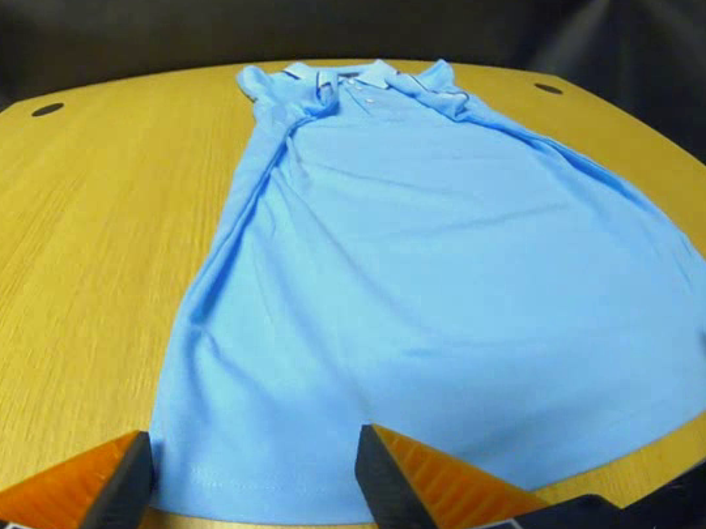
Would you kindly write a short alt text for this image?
A light blue collared shirt lies spread out on a wooden table in front of a gripper.
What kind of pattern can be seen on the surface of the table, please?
Wood grain
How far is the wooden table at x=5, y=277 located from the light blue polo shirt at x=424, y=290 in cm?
25.6
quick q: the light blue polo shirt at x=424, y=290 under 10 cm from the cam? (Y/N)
N
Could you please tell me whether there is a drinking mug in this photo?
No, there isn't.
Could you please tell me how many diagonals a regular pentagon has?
A regular pentagon has five diagonals.
